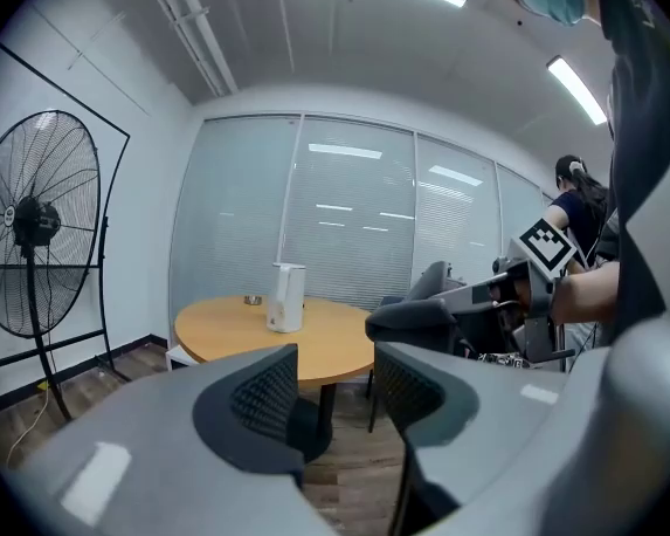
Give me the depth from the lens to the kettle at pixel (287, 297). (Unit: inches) approximately 24.3 in
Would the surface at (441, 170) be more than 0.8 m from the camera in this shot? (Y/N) Y
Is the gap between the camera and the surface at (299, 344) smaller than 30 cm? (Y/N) N
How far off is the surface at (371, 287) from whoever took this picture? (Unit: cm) approximately 139.3 cm
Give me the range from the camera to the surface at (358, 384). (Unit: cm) approximately 144.2 cm
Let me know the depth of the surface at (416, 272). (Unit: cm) approximately 140.0 cm
